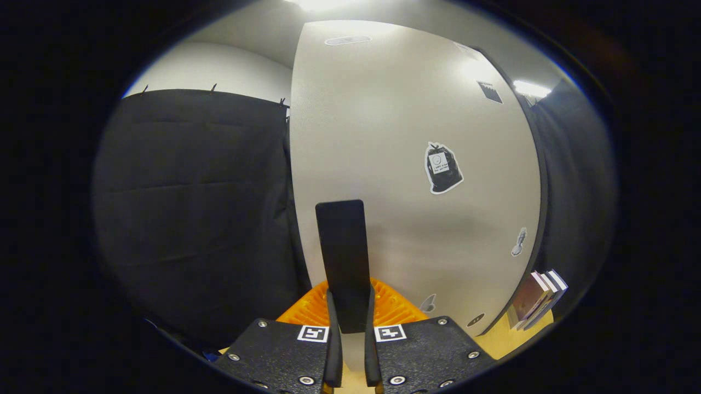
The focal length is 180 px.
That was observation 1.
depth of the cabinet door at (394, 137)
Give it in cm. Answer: The cabinet door at (394, 137) sits about 13.0 centimeters away.
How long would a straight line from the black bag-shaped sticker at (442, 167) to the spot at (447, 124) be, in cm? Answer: Around 4.4 centimeters.
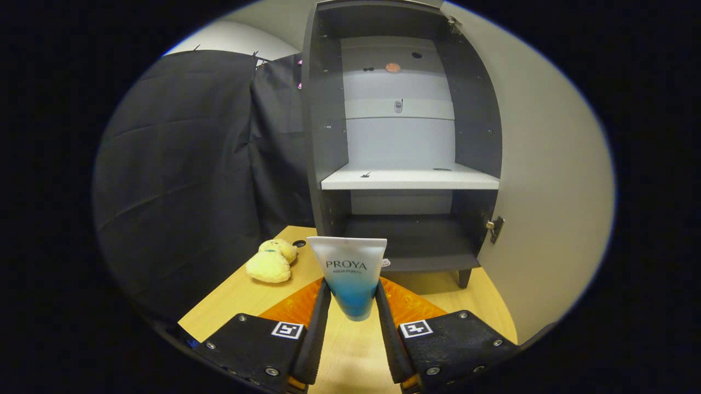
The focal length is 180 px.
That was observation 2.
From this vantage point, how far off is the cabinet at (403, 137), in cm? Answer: Approximately 50.0 centimeters.
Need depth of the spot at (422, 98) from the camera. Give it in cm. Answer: The camera is 44.0 centimeters from the spot at (422, 98).
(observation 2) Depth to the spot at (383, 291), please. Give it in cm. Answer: It's roughly 11.8 centimeters from the lens.
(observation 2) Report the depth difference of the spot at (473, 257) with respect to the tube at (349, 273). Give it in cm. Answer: By about 21.3 centimeters.
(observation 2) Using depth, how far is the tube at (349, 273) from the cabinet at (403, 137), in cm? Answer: My estimate is 50.5 centimeters.
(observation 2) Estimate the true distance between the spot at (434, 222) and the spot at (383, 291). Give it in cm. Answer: It comes to 46.1 centimeters.
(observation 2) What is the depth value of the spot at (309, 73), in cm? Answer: That's 21.7 centimeters.
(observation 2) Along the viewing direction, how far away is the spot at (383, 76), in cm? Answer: 43.0 centimeters or so.
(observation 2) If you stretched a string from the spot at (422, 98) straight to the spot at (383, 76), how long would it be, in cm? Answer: Just about 15.3 centimeters.
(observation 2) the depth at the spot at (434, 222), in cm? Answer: It's 52.0 centimeters away.
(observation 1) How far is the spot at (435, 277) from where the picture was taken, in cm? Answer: It's about 13.8 centimeters away.
